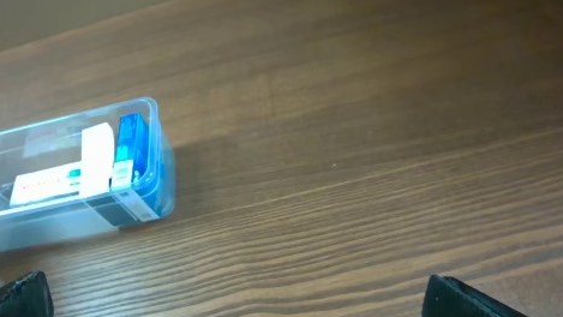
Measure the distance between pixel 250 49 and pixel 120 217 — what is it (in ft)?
1.124

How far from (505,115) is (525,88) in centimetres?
5.5

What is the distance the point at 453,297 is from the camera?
88mm

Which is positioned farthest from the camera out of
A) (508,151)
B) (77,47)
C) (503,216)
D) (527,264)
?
(77,47)

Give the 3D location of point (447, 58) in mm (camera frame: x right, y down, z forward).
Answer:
(235, -143, 572)

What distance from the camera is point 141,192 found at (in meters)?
0.434

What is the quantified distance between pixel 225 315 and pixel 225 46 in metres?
0.438

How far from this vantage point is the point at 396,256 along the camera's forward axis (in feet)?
1.398

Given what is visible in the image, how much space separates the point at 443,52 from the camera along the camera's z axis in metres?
0.580

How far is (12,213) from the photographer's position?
430 mm

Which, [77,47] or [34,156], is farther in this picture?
[77,47]

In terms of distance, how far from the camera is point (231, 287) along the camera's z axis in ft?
1.412

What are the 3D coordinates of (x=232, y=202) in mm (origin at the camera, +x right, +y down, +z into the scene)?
(-63, 55, 489)

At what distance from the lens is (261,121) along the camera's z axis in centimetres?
55.6

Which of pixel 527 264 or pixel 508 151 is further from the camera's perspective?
pixel 508 151

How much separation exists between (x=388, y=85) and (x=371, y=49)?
7.8 cm

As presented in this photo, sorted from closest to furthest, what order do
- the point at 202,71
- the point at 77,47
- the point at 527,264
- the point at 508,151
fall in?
the point at 527,264
the point at 508,151
the point at 202,71
the point at 77,47

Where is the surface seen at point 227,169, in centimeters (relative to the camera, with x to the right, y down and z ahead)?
(-7.3, 1.5, 51.7)

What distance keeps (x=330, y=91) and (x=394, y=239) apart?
232mm

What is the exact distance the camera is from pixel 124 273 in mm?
455

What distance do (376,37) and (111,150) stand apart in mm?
428

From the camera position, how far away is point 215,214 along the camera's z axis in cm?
48.2

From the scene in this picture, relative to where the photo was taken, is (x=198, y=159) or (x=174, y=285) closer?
(x=174, y=285)
